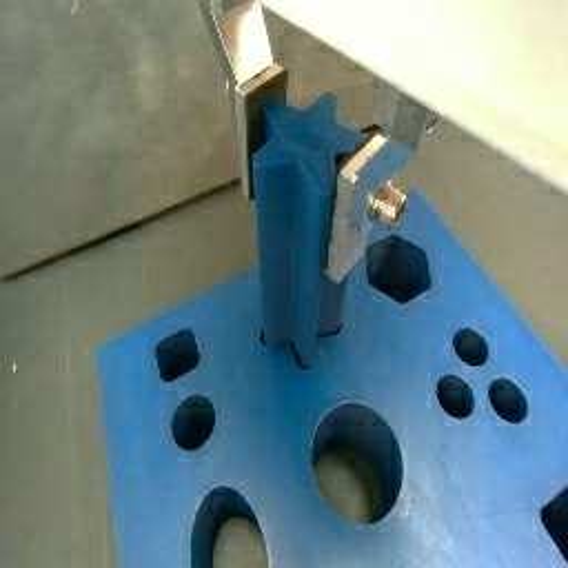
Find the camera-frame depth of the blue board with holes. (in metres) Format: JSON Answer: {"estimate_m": 0.19}
